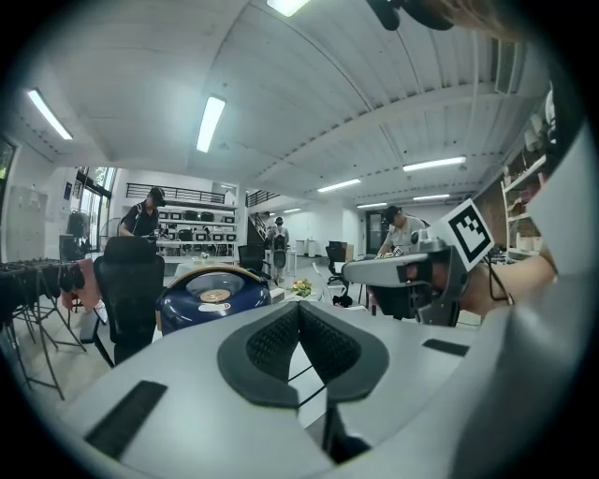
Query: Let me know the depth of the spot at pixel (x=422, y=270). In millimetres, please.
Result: 126 millimetres.
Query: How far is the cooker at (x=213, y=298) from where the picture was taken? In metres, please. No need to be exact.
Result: 0.24 metres.
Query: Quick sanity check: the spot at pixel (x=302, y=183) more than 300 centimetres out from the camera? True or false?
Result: True.
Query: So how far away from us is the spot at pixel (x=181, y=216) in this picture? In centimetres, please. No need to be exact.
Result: 240 centimetres.
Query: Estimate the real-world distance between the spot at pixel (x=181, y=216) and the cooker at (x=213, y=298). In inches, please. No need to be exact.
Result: 124 inches.
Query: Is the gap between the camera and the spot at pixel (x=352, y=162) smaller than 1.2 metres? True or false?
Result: False.
